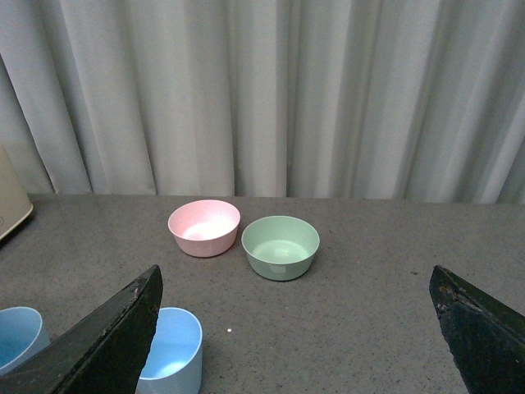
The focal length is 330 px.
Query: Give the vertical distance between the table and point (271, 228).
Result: 3 cm
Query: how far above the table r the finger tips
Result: 28 cm
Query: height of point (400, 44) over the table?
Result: 31 cm
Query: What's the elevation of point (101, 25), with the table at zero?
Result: 34 cm
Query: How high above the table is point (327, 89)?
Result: 23 cm
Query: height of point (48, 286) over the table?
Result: 0 cm
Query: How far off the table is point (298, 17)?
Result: 35 cm
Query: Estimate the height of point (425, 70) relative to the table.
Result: 26 cm
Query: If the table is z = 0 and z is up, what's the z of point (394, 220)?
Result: 0 cm
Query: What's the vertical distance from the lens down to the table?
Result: 35 cm
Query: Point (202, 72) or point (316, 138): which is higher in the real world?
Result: Point (202, 72)
